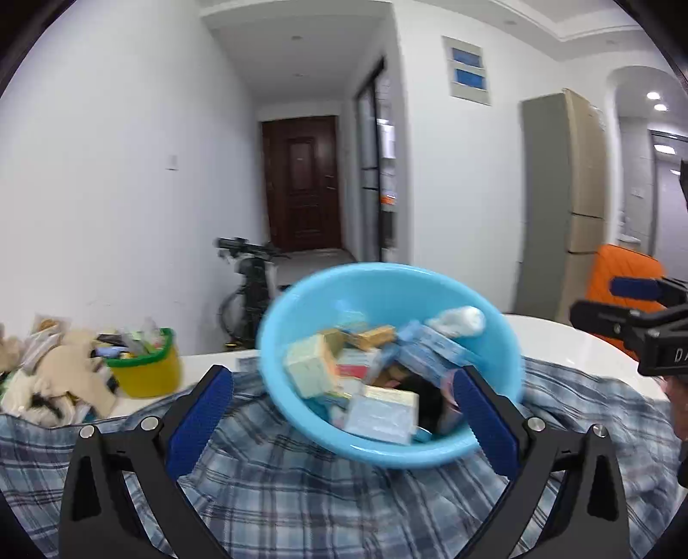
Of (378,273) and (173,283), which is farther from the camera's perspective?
(173,283)

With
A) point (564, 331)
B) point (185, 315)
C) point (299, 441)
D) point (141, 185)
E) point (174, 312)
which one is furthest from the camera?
point (185, 315)

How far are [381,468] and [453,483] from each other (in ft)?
0.28

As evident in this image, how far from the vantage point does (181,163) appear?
106.7cm

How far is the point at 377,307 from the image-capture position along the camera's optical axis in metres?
0.42

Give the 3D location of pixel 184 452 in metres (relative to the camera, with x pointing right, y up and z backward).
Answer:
(-0.051, -0.051, -0.061)

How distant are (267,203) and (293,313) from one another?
3938 millimetres

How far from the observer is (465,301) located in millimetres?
355

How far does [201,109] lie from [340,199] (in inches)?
114.71

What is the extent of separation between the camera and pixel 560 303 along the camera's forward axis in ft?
4.34

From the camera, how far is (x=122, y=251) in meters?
0.65

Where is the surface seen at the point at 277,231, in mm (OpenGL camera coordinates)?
(-1046, 943, -4025)

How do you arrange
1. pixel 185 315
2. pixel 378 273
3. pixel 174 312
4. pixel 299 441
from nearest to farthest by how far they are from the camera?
pixel 299 441 < pixel 378 273 < pixel 174 312 < pixel 185 315

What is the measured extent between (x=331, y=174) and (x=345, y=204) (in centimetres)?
53.5

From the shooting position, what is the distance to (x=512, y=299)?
6.053ft

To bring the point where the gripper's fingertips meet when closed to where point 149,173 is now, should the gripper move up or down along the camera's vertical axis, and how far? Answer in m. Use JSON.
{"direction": "up", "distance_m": 0.516}

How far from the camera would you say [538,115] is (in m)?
1.12

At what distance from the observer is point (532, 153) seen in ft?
4.31

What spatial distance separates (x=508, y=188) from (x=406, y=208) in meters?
0.79

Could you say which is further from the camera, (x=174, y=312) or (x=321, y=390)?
(x=174, y=312)

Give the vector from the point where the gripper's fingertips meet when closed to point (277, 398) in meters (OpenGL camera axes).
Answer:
(-0.058, -0.059, -0.081)

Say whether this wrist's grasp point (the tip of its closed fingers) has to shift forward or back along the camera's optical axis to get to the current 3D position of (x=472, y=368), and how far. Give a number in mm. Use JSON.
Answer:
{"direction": "back", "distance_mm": 31}

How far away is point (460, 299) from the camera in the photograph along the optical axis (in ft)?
1.18

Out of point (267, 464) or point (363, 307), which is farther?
point (363, 307)

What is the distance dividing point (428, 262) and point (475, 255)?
0.37 m

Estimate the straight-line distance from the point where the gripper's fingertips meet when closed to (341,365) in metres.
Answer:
0.21

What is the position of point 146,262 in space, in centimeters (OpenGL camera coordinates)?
(-75.9, 10.8, -80.6)
